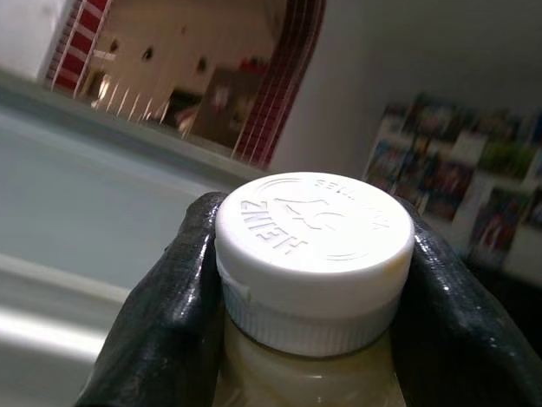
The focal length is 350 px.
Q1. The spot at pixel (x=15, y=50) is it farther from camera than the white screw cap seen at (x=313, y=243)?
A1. Yes.

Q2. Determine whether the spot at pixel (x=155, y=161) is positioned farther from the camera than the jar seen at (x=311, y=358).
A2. Yes.

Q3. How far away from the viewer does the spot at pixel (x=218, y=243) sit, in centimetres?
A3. 6.2

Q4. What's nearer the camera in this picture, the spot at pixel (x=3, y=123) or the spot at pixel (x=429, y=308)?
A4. spot at pixel (x=429, y=308)

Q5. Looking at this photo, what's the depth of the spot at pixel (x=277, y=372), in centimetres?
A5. 6.1

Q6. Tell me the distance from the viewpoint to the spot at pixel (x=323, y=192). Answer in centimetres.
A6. 7.3

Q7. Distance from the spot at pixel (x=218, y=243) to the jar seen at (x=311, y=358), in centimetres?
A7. 2.5

